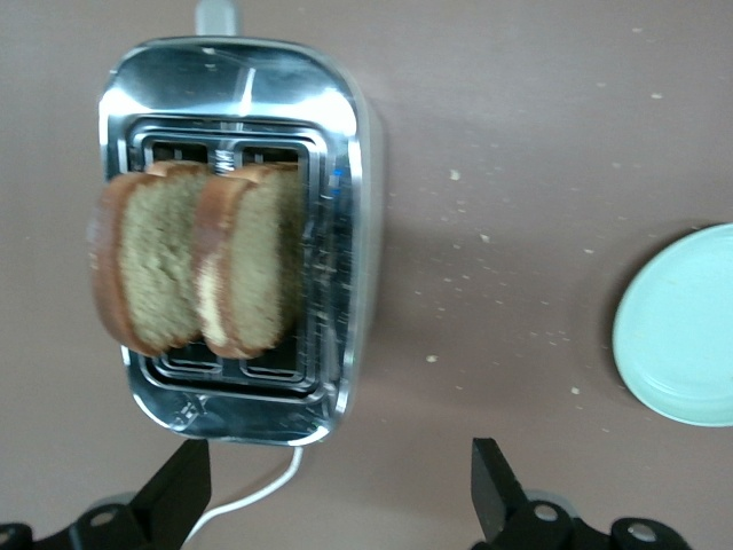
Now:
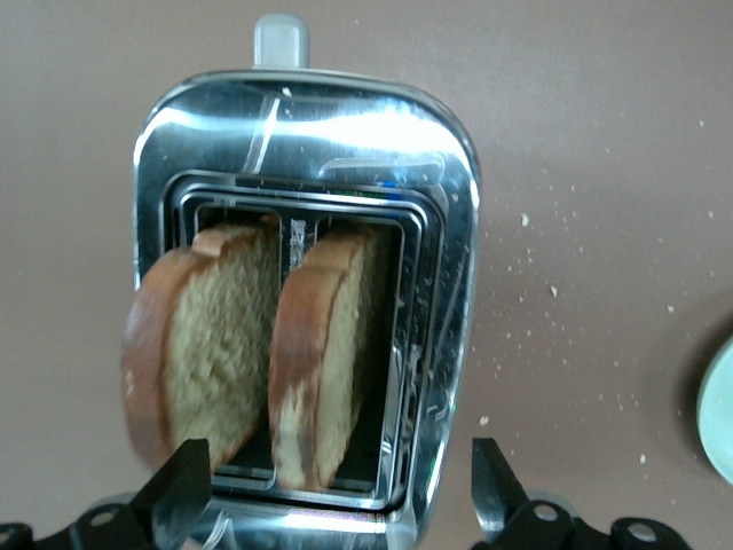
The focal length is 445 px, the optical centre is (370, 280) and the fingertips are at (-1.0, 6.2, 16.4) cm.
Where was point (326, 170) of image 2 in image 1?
[240, 108]
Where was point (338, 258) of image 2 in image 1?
[248, 174]
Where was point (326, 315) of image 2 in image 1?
[231, 206]
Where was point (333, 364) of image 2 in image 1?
[247, 252]
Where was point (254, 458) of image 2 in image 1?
[206, 351]
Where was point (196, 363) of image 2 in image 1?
[146, 255]
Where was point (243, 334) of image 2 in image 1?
[190, 245]
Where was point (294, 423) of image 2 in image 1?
[211, 288]
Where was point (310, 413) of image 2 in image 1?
[222, 278]
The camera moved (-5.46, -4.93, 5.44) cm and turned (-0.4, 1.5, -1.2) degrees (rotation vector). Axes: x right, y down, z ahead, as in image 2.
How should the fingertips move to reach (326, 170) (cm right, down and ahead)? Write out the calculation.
Match in image 1: (240, 108)
Lens distortion: small
With the camera's turn undone = (240, 108) rotated by (0.4, -1.5, 1.2) degrees = (231, 100)
Shift in x = 231 − 326 = -95 px
Pixels from centre = 231 − 370 = -139 px
Depth = (focal length × move right − pixels from centre × move ahead) ÷ shift = (445 × (-5.46) − (-139) × 5.44) ÷ (-95) = (-2429.7 − (-756.16)) ÷ (-95) = -1673.54 ÷ (-95) = 17.6 cm
Right of the camera = (x − centre x) × depth ÷ focal length = (326 − 370) × 17.6 ÷ 445 = -1.7 cm
Down from the camera = (y − centre y) × depth ÷ focal length = (170 − 280) × 17.6 ÷ 445 = -4.4 cm
From the fingertips = (right, down, depth) − fingertips = (-1.7, -4.4, 17.6) − (-1.0, 6.2, 16.4) = (-0.7, -10.6, 1.2) cm
If I closed now, would that point be between the fingertips? no
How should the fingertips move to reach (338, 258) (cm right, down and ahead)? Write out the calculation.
Match in image 1: (248, 174)
Lens distortion: small
With the camera's turn undone = (248, 174) rotated by (0.4, -1.5, 1.2) degrees = (237, 167)
Shift in x = 237 − 338 = -101 px
Pixels from centre = 237 − 370 = -133 px
Depth = (focal length × move right − pixels from centre × move ahead) ÷ shift = (445 × (-5.46) − (-133) × 5.44) ÷ (-101) = (-2429.7 − (-723.52)) ÷ (-101) = -1706.18 ÷ (-101) = 16.9 cm
Right of the camera = (x − centre x) × depth ÷ focal length = (338 − 370) × 16.9 ÷ 445 = -1.2 cm
Down from the camera = (y − centre y) × depth ÷ focal length = (258 − 280) × 16.9 ÷ 445 = -0.8 cm
From the fingertips = (right, down, depth) − fingertips = (-1.2, -0.8, 16.9) − (-1.0, 6.2, 16.4) = (-0.2, -7.0, 0.5) cm
If I closed now, would that point be between the fingertips? no
